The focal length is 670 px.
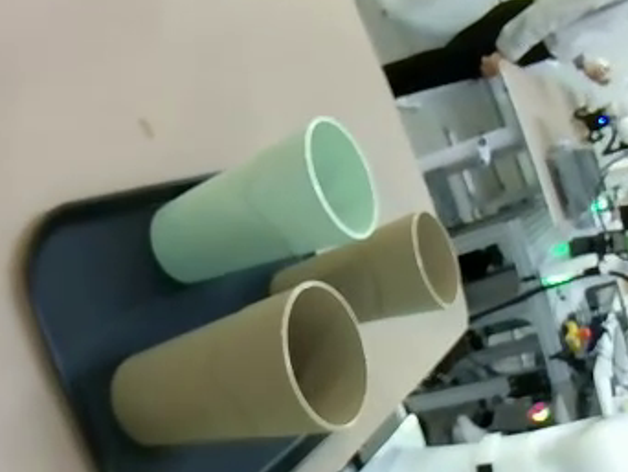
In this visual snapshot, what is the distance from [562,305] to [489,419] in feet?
2.54

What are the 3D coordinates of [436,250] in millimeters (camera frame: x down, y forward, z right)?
(12, 580, 107)

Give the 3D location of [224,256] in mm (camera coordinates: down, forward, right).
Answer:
(14, 480, -64)

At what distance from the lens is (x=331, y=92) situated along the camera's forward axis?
2.832ft

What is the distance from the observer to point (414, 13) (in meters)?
4.08

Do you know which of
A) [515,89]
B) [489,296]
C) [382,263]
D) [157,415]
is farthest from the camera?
[489,296]

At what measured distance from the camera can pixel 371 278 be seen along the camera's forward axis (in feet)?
1.77

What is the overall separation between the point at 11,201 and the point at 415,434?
82.2 cm

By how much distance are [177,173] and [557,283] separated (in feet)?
6.62

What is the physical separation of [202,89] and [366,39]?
18.72 inches

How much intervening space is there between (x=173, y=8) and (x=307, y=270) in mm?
293

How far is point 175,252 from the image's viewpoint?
494 mm

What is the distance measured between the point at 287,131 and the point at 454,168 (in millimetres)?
1650

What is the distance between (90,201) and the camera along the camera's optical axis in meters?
0.45

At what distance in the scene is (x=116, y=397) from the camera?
0.42 m

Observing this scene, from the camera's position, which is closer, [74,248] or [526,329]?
[74,248]

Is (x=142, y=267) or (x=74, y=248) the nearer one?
(x=74, y=248)

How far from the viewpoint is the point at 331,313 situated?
405 millimetres

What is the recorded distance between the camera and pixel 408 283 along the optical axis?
0.52 meters

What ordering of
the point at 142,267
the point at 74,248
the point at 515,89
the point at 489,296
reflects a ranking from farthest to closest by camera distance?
the point at 489,296 → the point at 515,89 → the point at 142,267 → the point at 74,248

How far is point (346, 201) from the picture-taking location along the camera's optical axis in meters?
0.49

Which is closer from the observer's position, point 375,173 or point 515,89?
point 375,173

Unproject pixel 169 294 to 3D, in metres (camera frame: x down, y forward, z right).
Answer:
(0.044, 0.506, -0.111)
